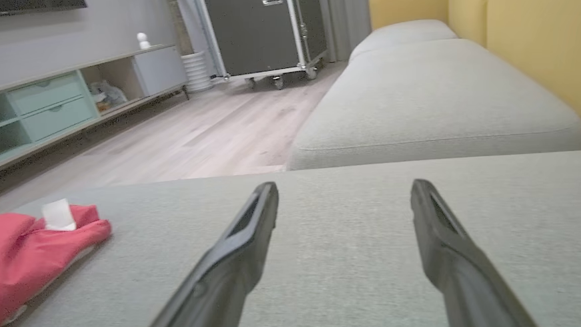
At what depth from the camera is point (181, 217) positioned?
0.405 metres

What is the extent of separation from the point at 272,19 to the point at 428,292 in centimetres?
259.8

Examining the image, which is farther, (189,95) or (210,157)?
(189,95)

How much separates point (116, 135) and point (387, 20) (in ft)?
7.143

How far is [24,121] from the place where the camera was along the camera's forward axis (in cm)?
191.0

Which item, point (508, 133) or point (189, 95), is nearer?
point (508, 133)

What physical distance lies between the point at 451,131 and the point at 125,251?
19.99 inches

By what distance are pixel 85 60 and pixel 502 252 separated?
302.0cm

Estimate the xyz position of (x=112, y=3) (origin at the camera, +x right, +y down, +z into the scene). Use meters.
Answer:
(-1.418, -1.290, 2.841)

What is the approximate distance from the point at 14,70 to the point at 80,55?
47.0cm

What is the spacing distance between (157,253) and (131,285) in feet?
0.138

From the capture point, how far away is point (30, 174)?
6.743 feet

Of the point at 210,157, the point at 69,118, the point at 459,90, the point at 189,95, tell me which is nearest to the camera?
the point at 459,90

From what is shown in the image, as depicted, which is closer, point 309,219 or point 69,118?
point 309,219

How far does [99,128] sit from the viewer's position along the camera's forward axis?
2.804 m

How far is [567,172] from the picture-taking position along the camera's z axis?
30.6 centimetres

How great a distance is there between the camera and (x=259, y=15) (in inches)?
99.85

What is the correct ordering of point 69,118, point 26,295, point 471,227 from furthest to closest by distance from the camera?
point 69,118 > point 26,295 > point 471,227

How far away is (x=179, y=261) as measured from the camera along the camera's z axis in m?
0.326

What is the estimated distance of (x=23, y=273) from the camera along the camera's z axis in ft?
1.018

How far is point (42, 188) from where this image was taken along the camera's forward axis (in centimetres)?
179.4

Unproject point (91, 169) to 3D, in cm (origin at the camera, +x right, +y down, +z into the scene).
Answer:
(-104.4, 3.5, 189.8)

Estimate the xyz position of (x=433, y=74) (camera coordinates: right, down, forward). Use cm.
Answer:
(36.2, -22.7, 79.4)
